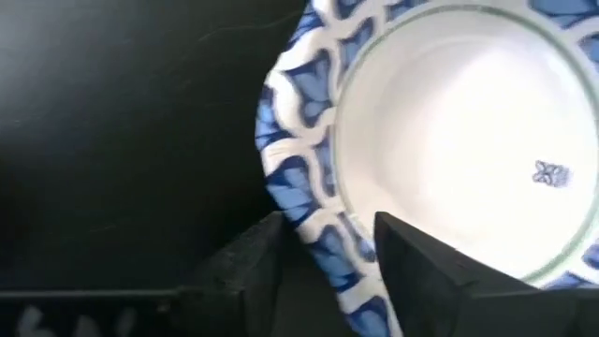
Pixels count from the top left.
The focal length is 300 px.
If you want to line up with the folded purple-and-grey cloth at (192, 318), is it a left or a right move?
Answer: not in this picture
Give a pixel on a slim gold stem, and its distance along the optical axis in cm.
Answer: no slim gold stem in this image
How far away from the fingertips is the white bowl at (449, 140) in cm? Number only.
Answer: 7.3
